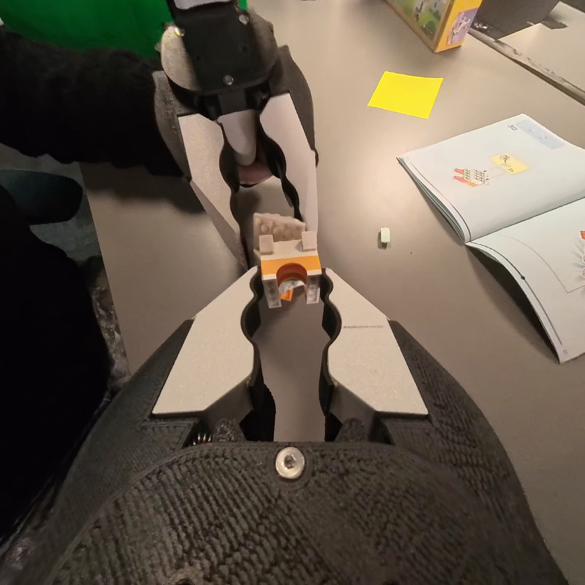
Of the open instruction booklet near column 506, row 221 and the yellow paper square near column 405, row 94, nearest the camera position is the open instruction booklet.
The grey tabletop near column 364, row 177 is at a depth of 275 millimetres.
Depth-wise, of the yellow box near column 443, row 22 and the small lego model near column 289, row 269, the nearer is the small lego model.
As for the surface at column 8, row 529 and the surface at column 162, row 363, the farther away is the surface at column 8, row 529.
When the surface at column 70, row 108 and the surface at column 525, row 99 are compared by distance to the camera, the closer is the surface at column 70, row 108.
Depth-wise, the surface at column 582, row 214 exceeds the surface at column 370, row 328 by 136 millimetres.
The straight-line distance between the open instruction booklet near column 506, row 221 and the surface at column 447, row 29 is 301 millimetres.
